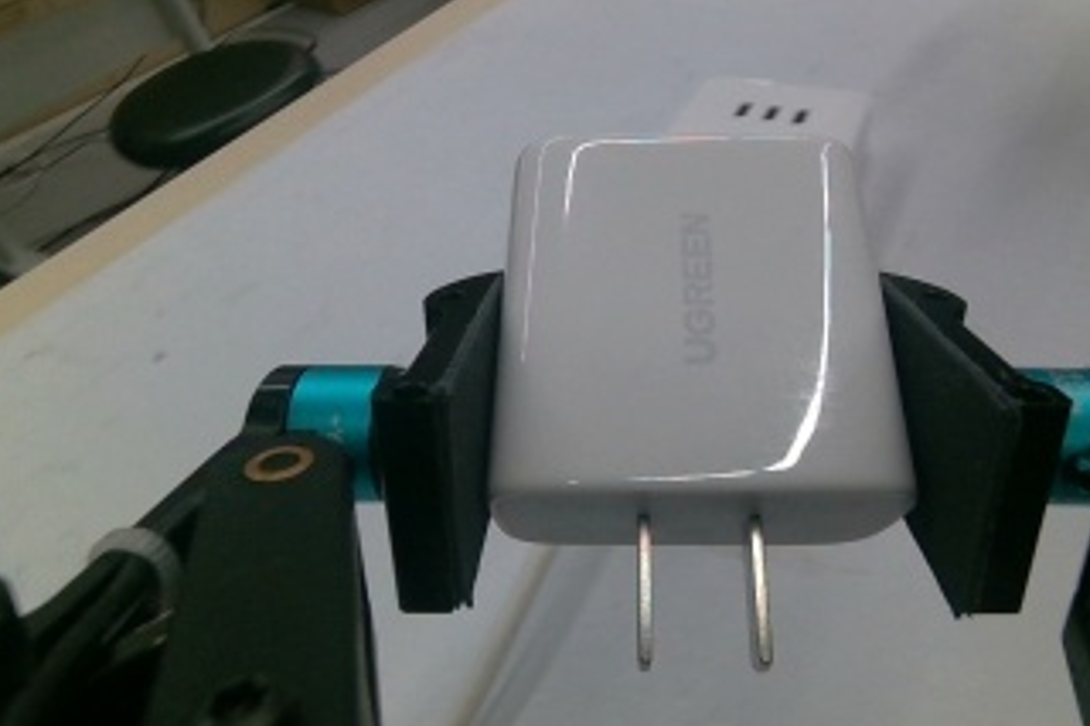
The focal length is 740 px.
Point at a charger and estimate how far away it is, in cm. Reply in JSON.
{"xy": [703, 427], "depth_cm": 8.5}
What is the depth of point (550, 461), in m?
0.085
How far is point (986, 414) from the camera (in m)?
0.073
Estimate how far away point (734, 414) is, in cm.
8.6
